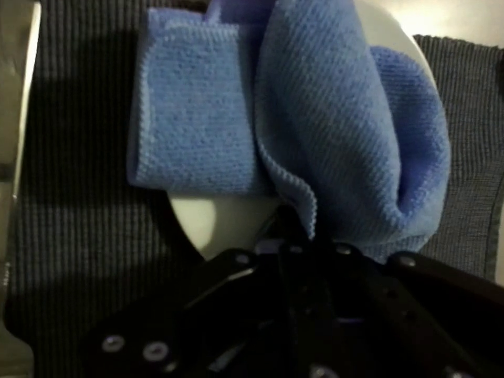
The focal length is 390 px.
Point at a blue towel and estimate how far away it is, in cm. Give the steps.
Location: (285, 111)
Endpoints: (138, 60), (449, 155)
Apparent span = √((449 − 138)² + (155 − 60)²) = 325 px
Real span ≈ 12.2 cm
Depth = focal length × real span ÷ apparent span = 390 × 12.2 ÷ 325 = 14.6 cm
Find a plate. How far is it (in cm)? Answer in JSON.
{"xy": [222, 219], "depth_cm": 16.6}
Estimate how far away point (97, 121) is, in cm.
15.6
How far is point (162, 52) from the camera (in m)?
0.134
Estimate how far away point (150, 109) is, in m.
0.135
